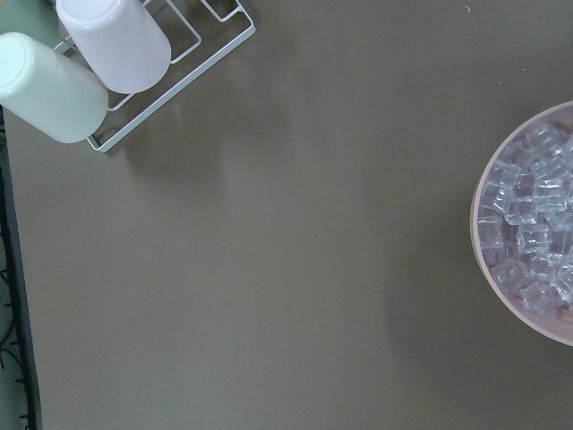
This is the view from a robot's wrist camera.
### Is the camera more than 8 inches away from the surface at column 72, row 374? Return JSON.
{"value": true}

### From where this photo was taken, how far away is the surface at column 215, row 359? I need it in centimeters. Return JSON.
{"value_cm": 46.3}

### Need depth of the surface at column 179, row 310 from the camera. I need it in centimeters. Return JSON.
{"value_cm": 47.0}

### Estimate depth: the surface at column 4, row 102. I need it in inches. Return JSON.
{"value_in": 13.0}

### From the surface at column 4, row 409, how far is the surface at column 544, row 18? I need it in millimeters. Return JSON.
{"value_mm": 1599}

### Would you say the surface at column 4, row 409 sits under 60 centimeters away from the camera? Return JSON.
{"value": false}

